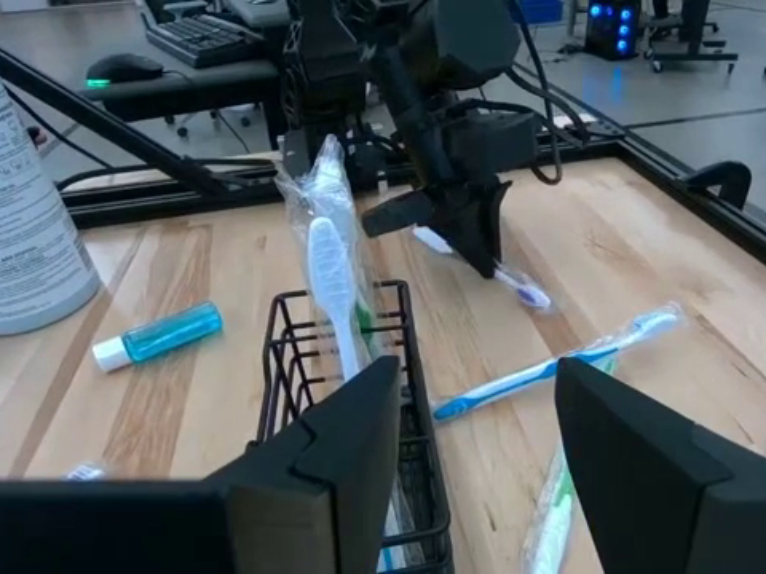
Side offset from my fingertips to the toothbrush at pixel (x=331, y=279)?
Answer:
left by 4.2 cm
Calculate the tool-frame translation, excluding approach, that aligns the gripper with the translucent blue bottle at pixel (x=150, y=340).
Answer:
left by 22.2 cm, then down by 11.8 cm
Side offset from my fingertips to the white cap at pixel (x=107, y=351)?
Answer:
left by 25.0 cm
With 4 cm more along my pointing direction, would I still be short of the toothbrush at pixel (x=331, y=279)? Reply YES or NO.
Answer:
YES
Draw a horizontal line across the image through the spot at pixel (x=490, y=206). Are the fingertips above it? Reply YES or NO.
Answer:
NO
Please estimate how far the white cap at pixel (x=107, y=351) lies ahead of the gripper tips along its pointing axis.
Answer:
about 24.5 cm
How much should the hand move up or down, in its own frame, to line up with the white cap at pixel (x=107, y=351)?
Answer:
down by 12.2 cm
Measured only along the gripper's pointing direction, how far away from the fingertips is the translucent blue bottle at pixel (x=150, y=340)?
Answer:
about 25.5 cm
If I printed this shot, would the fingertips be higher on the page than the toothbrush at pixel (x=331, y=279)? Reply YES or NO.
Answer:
NO
